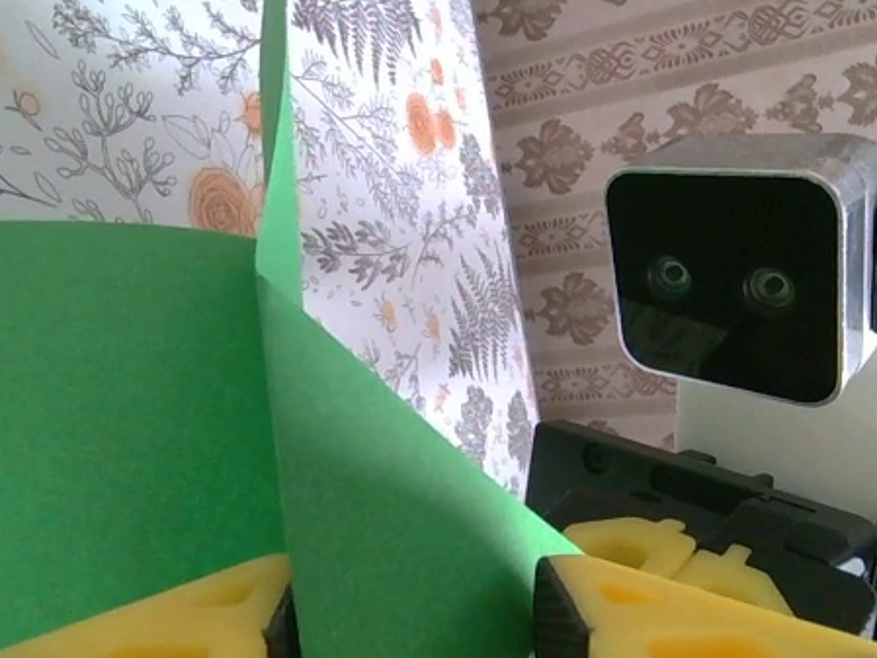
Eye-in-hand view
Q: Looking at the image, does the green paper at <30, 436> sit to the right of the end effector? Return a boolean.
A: false
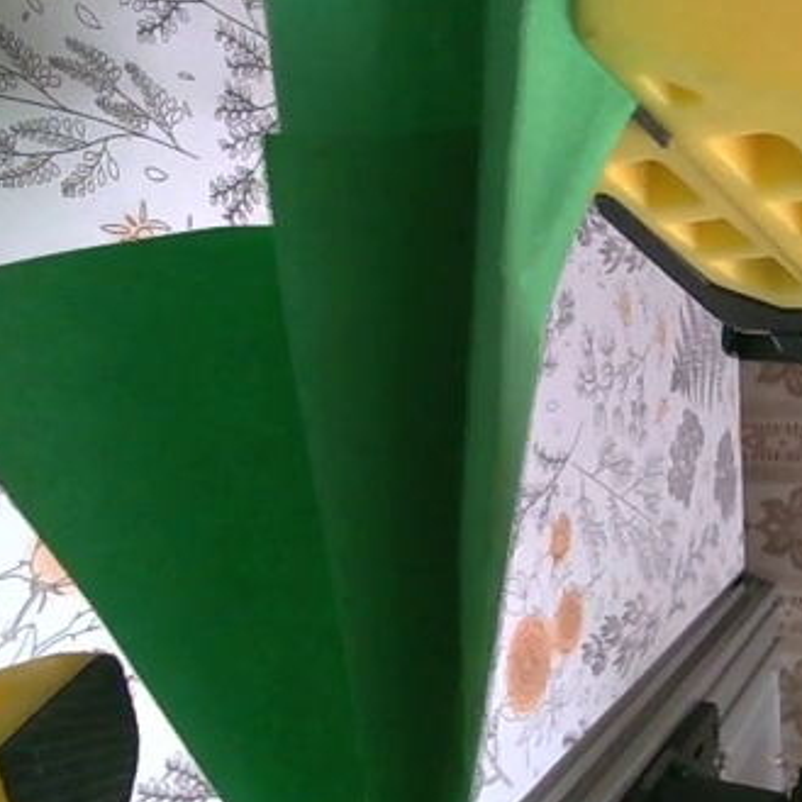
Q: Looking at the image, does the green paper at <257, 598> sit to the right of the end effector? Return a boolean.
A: false
